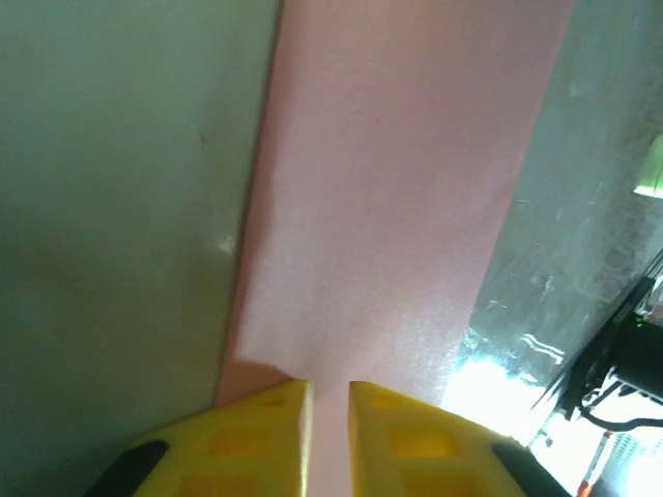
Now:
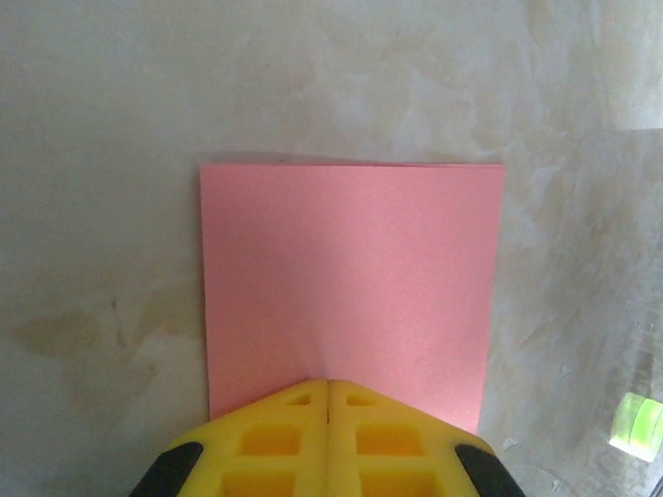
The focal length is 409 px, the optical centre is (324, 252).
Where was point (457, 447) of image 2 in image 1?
on the gripper
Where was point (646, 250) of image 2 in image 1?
out of view
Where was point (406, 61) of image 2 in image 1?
out of view
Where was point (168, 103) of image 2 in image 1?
out of view
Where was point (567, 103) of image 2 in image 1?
out of view
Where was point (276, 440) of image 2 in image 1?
moved
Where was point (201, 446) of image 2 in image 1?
on the gripper
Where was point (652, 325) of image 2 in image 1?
out of view
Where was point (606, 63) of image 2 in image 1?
out of view
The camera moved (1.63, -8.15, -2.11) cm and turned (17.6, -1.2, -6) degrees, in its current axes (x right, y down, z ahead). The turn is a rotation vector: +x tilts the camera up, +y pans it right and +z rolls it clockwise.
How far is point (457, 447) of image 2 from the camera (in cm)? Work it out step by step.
In image 1: it moves with the camera, so can't triangulate
Depth: about 6.3 cm
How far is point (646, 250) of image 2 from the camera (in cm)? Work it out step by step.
In image 1: out of view, so can't triangulate
Depth: about 24.7 cm
